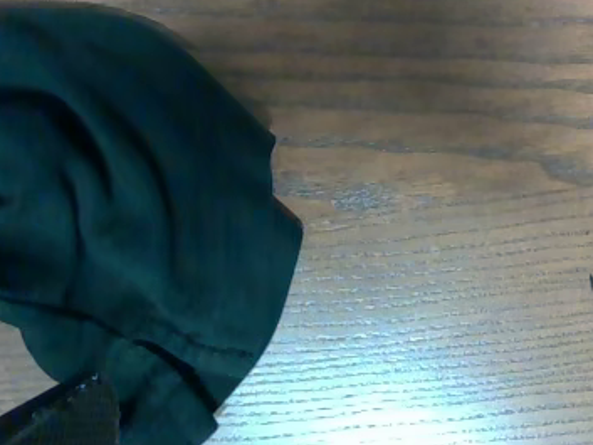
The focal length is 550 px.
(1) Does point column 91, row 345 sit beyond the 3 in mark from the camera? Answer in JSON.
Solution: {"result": true}
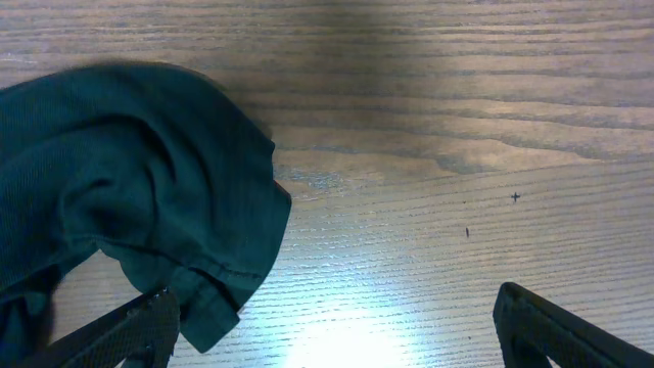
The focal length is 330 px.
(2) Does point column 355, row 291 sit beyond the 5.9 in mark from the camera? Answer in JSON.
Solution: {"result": true}
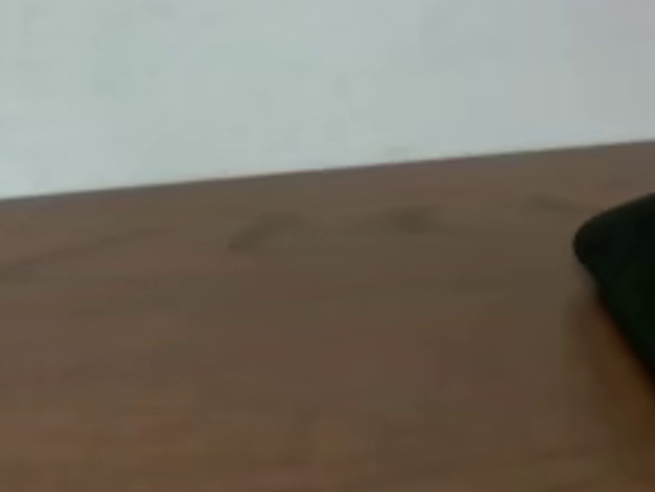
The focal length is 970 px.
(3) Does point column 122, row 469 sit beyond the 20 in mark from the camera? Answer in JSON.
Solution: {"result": false}
